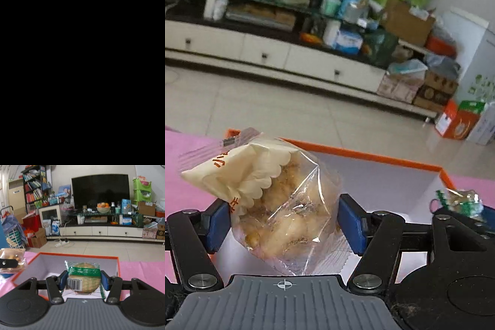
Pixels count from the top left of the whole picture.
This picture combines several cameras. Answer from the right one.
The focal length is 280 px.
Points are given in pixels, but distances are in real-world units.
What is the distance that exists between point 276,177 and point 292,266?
46mm

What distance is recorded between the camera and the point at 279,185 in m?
0.143

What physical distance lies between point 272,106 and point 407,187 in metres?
1.075

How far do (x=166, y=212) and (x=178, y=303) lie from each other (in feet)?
0.885

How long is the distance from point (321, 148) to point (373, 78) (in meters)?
1.345

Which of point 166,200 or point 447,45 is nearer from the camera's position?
point 166,200

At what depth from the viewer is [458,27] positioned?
1682mm

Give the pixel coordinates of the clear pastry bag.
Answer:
(282, 199)

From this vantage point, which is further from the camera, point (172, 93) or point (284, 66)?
point (284, 66)

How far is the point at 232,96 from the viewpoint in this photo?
125.0cm

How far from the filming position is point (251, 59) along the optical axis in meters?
1.320

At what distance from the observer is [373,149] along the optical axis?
4.540ft

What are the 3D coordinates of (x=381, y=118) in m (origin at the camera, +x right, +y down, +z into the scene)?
(0.317, -0.273, 1.660)

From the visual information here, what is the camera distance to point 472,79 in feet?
5.559

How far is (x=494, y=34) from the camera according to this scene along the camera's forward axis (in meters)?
1.490

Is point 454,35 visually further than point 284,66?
Yes

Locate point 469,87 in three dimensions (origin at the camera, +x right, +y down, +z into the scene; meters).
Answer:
(0.980, -0.502, 1.719)

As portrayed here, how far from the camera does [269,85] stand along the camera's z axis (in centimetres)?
144.8
